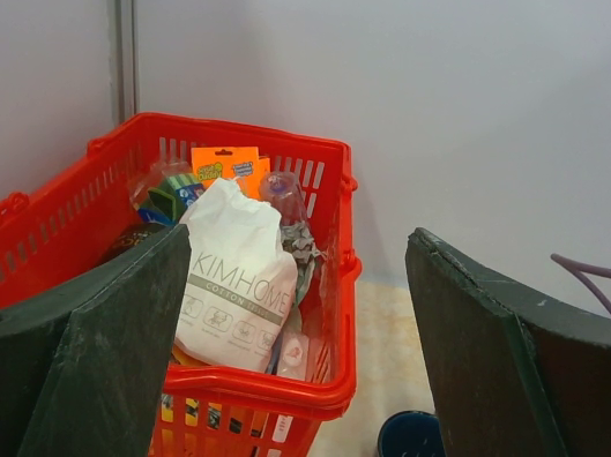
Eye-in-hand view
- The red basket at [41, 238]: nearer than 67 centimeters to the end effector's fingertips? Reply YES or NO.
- YES
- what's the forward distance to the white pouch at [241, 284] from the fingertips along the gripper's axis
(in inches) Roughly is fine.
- 4 inches
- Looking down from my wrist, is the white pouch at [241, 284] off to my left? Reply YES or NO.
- YES
